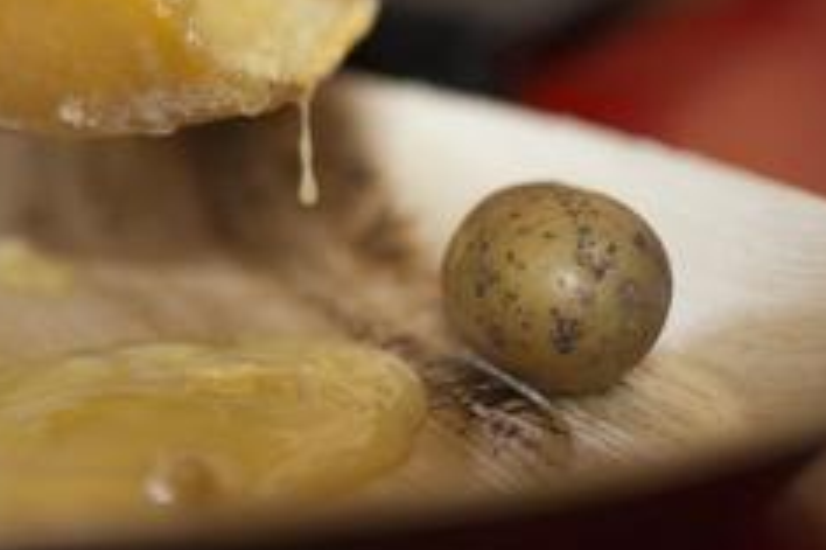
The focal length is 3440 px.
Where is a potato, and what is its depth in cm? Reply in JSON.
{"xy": [558, 285], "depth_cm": 51.8}
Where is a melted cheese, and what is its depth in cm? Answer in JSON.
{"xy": [138, 439], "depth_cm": 49.2}
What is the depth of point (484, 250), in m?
0.537
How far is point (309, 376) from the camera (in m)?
0.524
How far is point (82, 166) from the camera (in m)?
0.616
